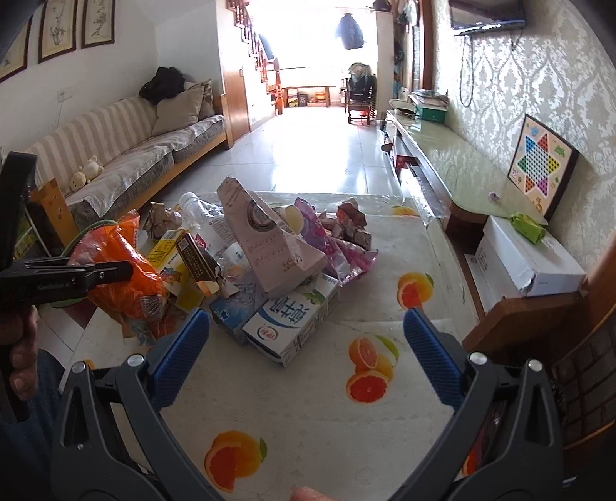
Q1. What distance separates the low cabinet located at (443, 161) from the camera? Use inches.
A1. The low cabinet located at (443, 161) has a depth from the camera of 29.6in.

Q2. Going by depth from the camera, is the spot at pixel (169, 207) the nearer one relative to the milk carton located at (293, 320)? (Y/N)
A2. N

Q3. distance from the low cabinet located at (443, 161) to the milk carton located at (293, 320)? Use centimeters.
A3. In the real scene, the low cabinet located at (443, 161) and the milk carton located at (293, 320) are separated by 84.1cm, point to point.

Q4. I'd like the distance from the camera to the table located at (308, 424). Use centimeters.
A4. The estimated depth of the table located at (308, 424) from the camera is 16.9cm.

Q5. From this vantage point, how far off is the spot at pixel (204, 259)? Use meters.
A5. The spot at pixel (204, 259) lies at roughly 0.234m from the camera.

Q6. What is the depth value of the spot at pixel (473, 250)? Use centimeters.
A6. In this image, the depth of the spot at pixel (473, 250) is roughly 56.7cm.

